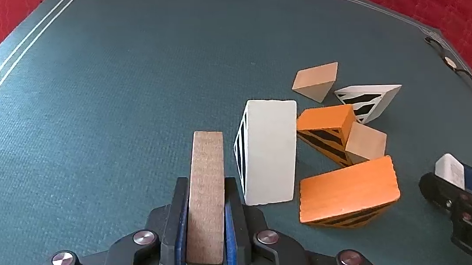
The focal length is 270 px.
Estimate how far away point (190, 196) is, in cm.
10.2
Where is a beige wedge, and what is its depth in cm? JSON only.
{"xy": [314, 81], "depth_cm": 20.6}
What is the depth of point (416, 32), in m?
0.393
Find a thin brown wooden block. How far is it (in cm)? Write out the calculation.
Pixel: (206, 158)
Opposite edges: (188, 199), (224, 199)
Apparent size = 224 − 188 = 36 px
Real size ≈ 1.4 cm
Distance = focal length × real size ÷ apparent size = 270 × 1.4 ÷ 36 = 10.5 cm
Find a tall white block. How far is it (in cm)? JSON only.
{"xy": [268, 153], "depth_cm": 14.5}
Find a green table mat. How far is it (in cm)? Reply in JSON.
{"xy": [98, 92], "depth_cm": 19.1}
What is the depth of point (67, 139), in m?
0.160
